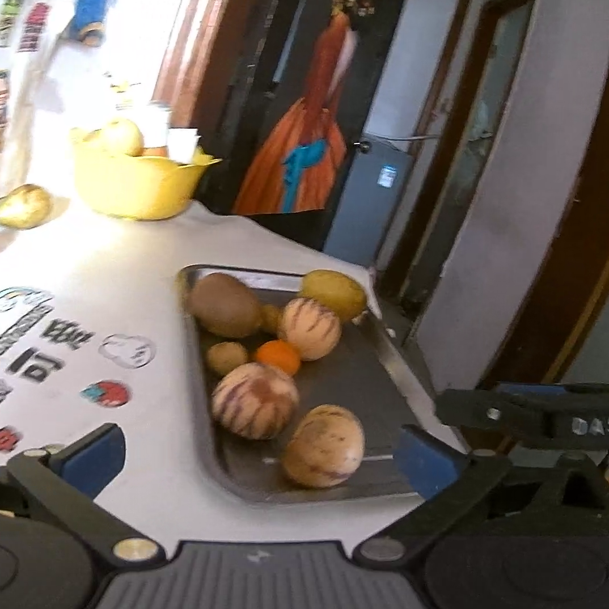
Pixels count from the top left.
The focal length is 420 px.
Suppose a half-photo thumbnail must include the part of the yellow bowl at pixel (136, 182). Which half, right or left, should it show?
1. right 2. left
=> 2. left
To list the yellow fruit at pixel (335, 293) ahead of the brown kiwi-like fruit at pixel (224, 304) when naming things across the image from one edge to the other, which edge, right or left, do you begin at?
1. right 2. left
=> 1. right
